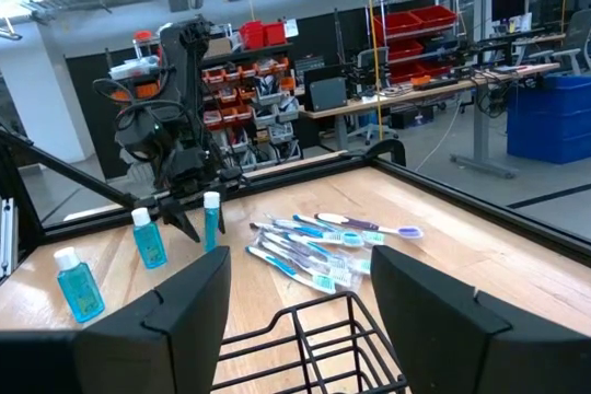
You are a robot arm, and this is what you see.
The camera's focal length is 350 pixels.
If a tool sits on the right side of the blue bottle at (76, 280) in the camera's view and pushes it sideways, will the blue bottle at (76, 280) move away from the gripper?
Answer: yes
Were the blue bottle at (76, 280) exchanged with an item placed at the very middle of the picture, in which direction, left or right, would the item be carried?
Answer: left
